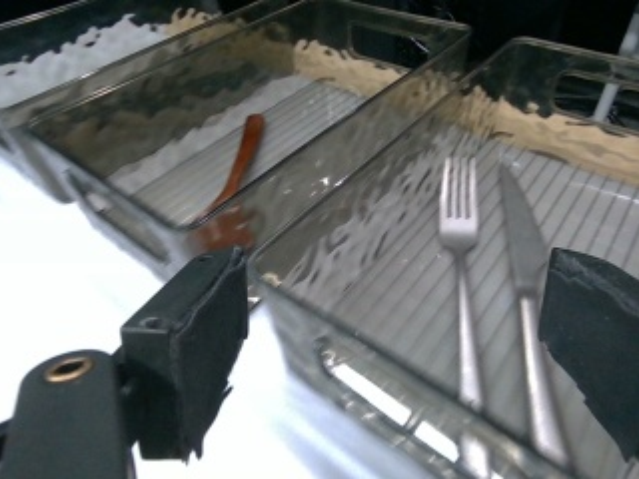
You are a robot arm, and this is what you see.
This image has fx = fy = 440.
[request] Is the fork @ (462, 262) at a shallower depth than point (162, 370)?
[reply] No.
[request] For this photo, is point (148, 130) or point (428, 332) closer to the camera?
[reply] Point (428, 332).
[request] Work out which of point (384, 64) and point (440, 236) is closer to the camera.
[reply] Point (440, 236).
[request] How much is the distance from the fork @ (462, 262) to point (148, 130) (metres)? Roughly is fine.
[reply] 0.24 m.
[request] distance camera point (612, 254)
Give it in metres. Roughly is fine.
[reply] 0.24 m.
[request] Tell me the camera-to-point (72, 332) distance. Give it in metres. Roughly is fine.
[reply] 0.25 m.
